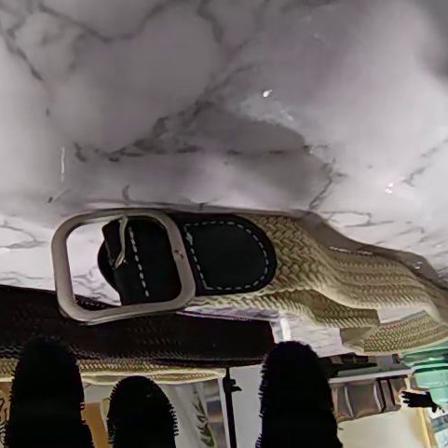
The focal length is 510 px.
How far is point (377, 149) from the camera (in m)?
0.16
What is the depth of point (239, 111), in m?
0.13
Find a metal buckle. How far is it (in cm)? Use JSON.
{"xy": [157, 307], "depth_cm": 15.8}
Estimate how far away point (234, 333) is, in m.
0.40
